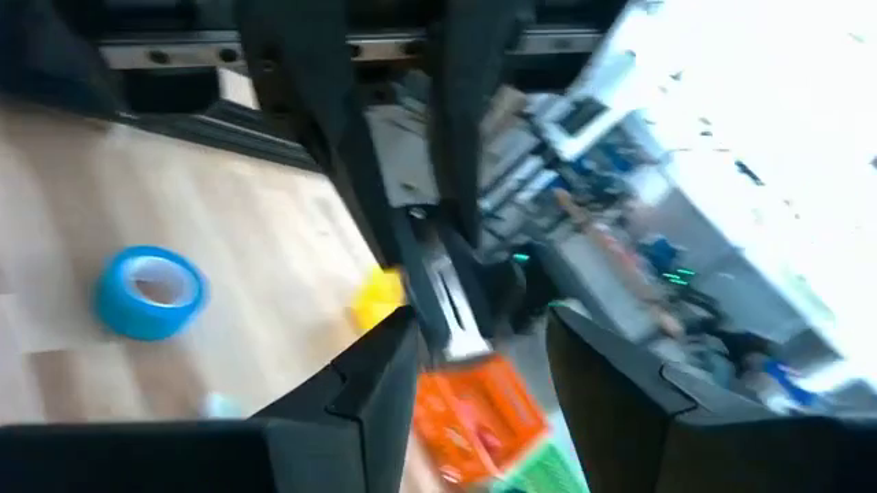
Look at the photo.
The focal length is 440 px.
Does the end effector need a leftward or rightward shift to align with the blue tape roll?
left
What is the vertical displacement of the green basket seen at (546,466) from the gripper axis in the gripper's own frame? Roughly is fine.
33 cm down
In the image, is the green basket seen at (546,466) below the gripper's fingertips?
yep
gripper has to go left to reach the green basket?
nope
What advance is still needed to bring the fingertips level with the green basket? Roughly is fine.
approximately 26 cm
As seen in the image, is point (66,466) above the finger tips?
nope
